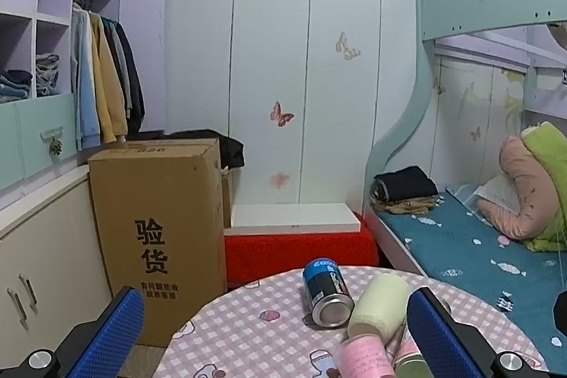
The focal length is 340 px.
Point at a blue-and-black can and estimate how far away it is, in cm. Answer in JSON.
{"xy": [331, 303], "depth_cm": 45.8}
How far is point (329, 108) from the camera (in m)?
1.726
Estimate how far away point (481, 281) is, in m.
1.025
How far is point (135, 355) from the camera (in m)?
1.224
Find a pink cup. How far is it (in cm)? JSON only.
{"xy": [364, 365], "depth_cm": 33.8}
